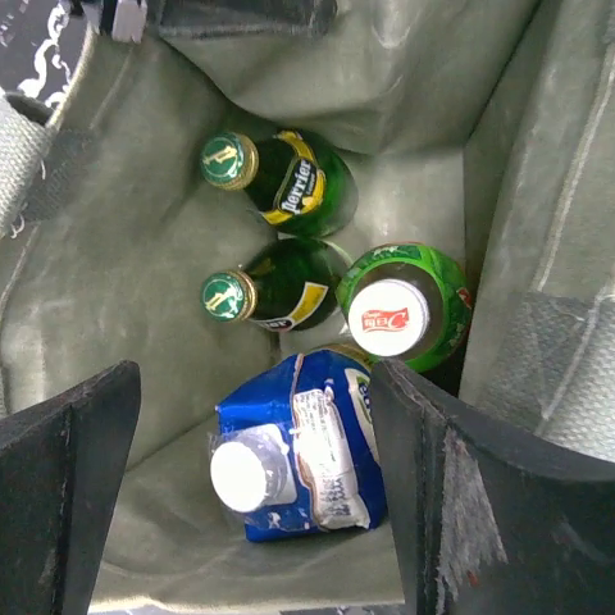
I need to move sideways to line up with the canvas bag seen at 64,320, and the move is 98 mm left.
